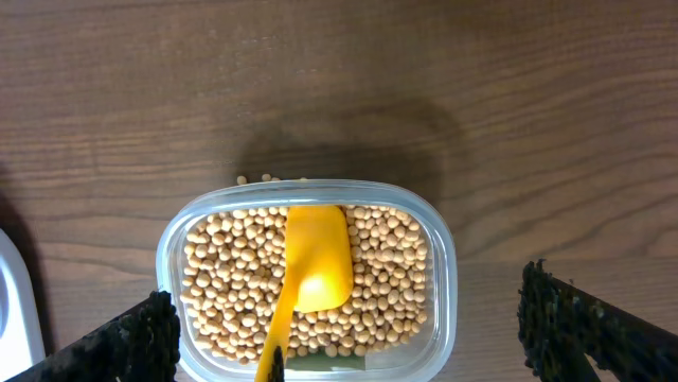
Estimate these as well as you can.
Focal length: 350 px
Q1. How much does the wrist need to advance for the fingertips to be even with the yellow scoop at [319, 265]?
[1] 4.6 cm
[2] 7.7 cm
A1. 2

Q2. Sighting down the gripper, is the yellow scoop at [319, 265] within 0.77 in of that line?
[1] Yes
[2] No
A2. 2

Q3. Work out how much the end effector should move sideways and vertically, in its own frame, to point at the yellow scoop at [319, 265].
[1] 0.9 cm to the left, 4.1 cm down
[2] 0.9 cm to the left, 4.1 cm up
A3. 1

